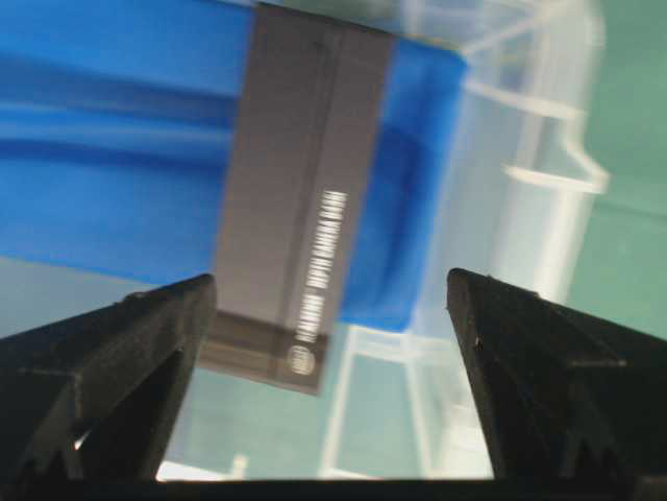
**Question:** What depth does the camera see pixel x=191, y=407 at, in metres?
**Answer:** 0.415m

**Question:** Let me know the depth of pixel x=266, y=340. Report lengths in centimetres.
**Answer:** 26.5cm

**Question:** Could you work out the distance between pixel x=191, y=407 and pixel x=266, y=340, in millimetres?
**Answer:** 171mm

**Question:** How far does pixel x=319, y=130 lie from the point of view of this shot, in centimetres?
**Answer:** 24.4cm

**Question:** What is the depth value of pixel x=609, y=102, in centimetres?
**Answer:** 35.0cm

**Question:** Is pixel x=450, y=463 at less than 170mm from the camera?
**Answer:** No

